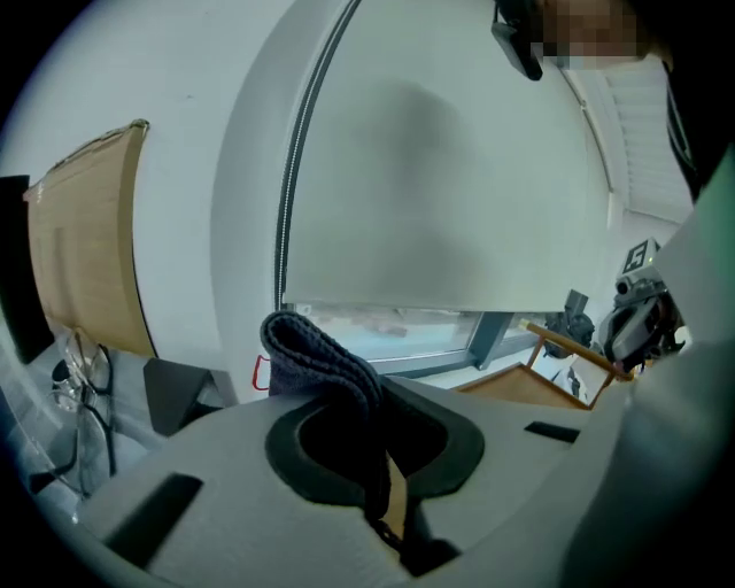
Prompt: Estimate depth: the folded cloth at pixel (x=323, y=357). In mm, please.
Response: about 80 mm

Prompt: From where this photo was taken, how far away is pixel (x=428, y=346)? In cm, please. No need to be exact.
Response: about 84 cm

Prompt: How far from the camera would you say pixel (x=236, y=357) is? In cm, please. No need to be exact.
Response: about 17 cm

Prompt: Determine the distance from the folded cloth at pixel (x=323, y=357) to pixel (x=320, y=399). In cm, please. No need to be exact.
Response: about 2 cm

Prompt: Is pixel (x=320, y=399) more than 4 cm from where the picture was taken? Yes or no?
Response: yes

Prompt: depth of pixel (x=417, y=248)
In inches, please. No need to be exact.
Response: about 16 in

